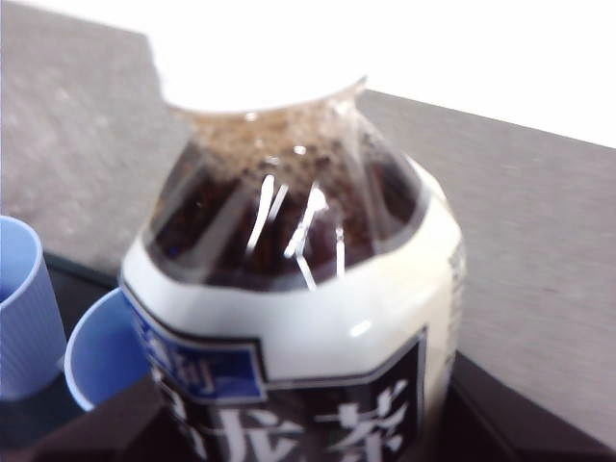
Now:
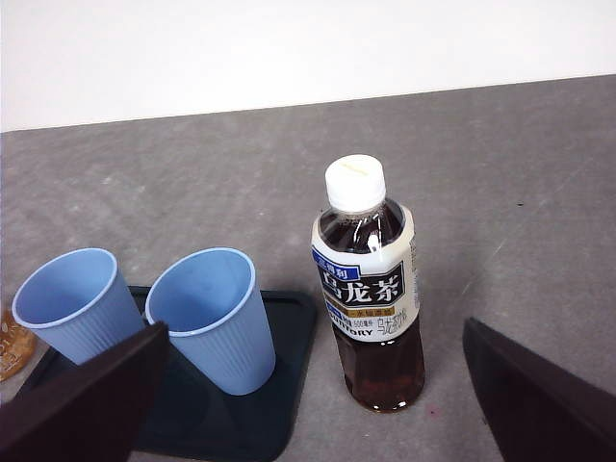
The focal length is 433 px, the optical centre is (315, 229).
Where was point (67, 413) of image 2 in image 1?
on the gripper
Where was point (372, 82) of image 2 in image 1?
[406, 86]
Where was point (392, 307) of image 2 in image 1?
out of view
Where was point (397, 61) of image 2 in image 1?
[442, 73]
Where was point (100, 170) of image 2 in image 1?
[57, 81]
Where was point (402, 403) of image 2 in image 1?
out of view
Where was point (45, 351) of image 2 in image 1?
out of view
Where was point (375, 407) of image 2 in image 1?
out of view
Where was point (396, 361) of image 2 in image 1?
out of view
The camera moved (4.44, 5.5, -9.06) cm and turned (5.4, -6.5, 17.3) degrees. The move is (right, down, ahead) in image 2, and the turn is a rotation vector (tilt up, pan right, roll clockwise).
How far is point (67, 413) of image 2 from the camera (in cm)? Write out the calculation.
Same point in image 1: it moves with the camera, so can't triangulate
Depth by eye ≈ 8.1 cm
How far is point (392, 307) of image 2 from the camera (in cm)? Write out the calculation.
Same point in image 1: out of view, so can't triangulate
Depth by eye ≈ 24.7 cm
